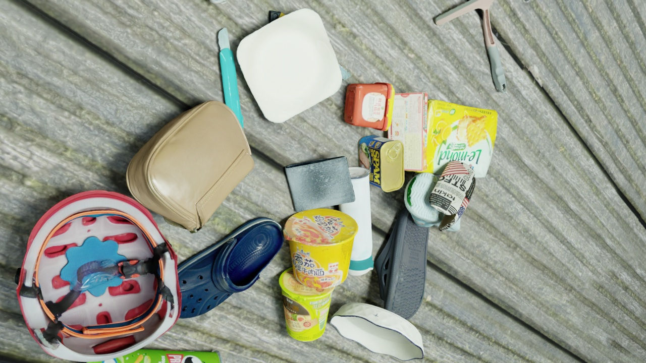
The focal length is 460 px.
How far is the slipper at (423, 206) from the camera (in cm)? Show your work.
Edges: (420, 173), (452, 231)
Physical size parallel to the image plane ≈ 14.7 cm
Size in the image = sqrt((452 - 420)^2 + (231 - 173)^2) = 66 px
Depth = focal length * physical size / size in the image = 460 * 14.7 / 66 = 102.5 cm
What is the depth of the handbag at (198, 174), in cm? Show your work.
Edges: (232, 111), (149, 209)
Physical size parallel to the image plane ≈ 20.1 cm
Size in the image = sqrt((232 - 149)^2 + (209 - 111)^2) = 128 px
Depth = focal length * physical size / size in the image = 460 * 20.1 / 128 = 72.2 cm
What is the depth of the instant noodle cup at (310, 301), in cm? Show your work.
Edges: (291, 267), (291, 337)
Physical size parallel to the image plane ≈ 13.9 cm
Size in the image = 337 - 267 = 70 px
Depth = focal length * physical size / size in the image = 460 * 13.9 / 70 = 91.3 cm
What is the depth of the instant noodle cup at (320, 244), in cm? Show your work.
Edges: (320, 208), (320, 289)
Physical size parallel to the image plane ≈ 15.6 cm
Size in the image = 289 - 208 = 81 px
Depth = focal length * physical size / size in the image = 460 * 15.6 / 81 = 88.6 cm
